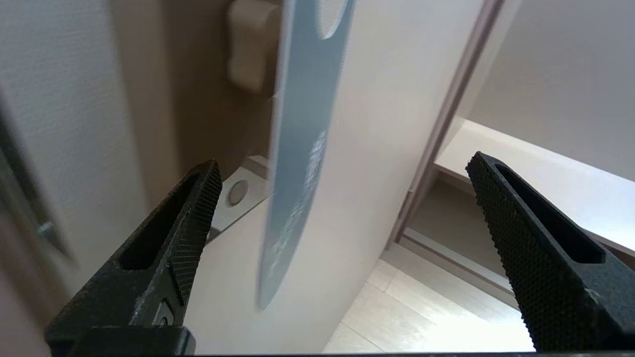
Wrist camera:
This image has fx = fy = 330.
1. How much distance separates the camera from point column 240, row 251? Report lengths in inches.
about 10.5 in
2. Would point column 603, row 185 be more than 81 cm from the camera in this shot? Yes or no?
yes
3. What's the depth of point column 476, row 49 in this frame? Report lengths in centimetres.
about 86.2 cm
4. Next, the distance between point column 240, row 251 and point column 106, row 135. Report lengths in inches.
about 6.3 in
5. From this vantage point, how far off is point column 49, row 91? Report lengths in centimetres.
about 10.9 cm
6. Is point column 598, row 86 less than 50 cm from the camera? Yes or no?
no
